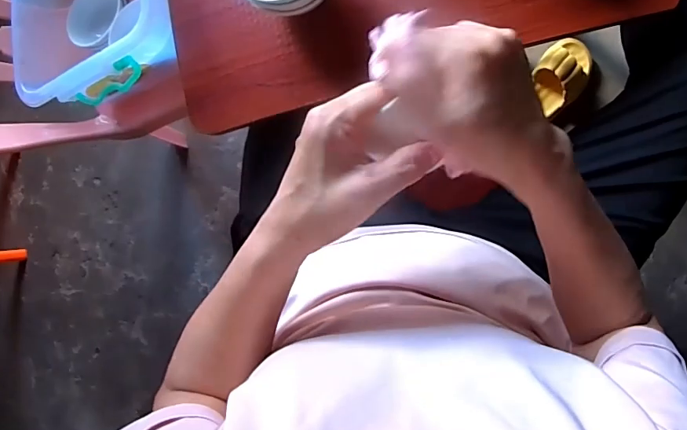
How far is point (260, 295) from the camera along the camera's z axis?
0.328m

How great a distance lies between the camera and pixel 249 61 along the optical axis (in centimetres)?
50.1

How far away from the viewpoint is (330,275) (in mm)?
431

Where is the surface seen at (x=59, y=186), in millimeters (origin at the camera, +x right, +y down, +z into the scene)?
(-805, -48, 1192)

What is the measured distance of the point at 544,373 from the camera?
28.0cm

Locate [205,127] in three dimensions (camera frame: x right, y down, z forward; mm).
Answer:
(-155, -92, 517)

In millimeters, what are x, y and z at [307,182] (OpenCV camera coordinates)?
(-21, -19, 287)

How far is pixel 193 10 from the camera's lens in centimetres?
50.7

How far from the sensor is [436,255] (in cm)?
41.6

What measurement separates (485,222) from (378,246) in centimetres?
14.7

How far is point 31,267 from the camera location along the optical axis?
1.212 metres

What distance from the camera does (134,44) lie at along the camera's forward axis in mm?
469

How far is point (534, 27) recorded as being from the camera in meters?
0.444
